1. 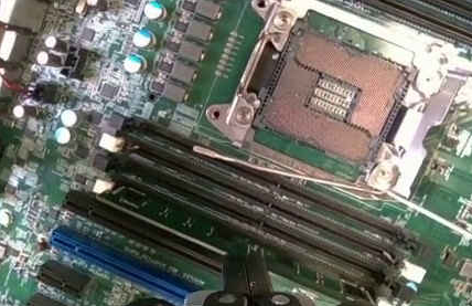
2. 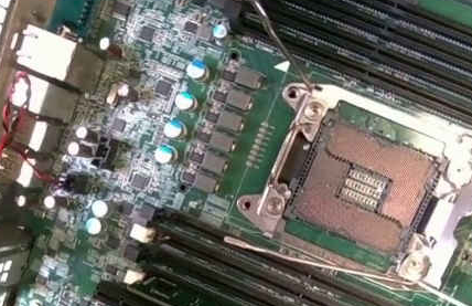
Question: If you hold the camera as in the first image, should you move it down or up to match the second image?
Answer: up

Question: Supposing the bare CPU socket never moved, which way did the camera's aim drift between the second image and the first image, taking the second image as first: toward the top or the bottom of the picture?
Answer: the bottom

